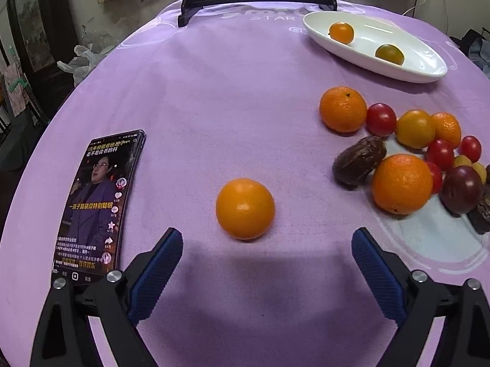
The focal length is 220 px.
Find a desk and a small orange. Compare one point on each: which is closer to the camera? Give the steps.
Desk: at (234, 96), depth ≈ 21.5 cm
Small orange: at (245, 208), depth ≈ 11.8 cm
Depths: 11.8 < 21.5
Closer to the camera: small orange
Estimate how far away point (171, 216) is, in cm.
14.3
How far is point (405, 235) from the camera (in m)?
0.131
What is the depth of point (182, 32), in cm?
33.3
